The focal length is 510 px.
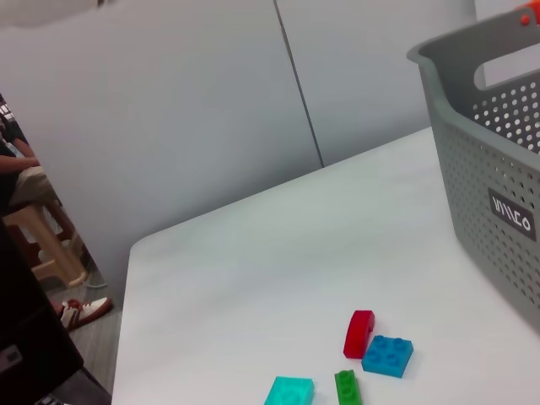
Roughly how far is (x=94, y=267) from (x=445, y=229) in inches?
73.56

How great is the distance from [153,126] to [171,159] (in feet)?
0.180

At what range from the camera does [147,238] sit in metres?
0.771

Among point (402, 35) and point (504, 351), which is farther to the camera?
point (402, 35)

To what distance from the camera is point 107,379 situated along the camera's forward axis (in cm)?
148.4

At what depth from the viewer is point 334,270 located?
540 mm

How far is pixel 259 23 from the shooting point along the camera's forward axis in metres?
0.739

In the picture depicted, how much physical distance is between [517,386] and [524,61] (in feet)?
1.999

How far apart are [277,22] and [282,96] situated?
10.6cm

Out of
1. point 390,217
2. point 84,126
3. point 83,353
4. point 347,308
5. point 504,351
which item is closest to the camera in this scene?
point 504,351

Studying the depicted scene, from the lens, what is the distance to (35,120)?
2.321 feet

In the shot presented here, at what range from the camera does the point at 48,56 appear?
2.236 feet

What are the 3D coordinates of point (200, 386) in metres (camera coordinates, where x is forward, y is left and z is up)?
(0.452, 0.066, -0.160)

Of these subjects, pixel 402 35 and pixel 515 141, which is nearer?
pixel 515 141

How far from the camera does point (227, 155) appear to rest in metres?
0.784

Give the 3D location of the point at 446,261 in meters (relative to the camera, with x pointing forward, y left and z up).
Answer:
(0.493, -0.164, -0.055)

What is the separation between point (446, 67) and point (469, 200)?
0.445ft

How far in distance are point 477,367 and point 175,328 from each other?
30.1 cm

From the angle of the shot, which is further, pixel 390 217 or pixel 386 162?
pixel 386 162

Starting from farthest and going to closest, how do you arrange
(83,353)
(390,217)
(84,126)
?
(83,353) > (84,126) > (390,217)

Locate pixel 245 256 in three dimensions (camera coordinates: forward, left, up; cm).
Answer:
(62.4, 3.6, -6.3)

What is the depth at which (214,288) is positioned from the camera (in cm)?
58.3

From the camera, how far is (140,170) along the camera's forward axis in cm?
75.7
